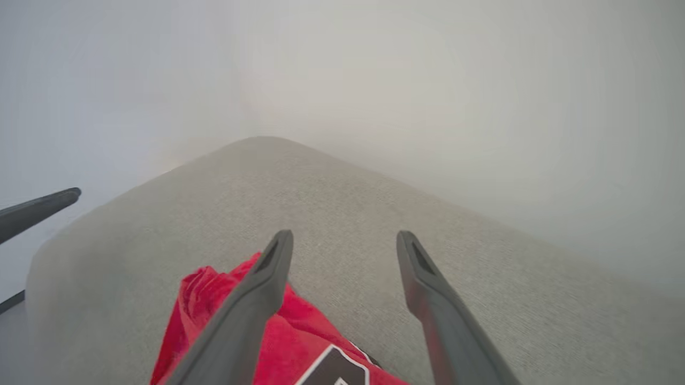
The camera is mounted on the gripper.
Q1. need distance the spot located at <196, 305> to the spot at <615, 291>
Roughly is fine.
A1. 42 centimetres.

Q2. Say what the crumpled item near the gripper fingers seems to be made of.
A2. Soft fabric

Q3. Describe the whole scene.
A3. A crumpled red cloth with a black and white patch lies on a plain grey-beige surface, partly hidden by two dark gripper fingers. A pale, plain background rises behind the surface, and another dark, pointed object juts in from the left edge.

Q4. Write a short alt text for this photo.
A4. Two dark gripper fingers hover over a crumpled red cloth on a grey-beige surface.

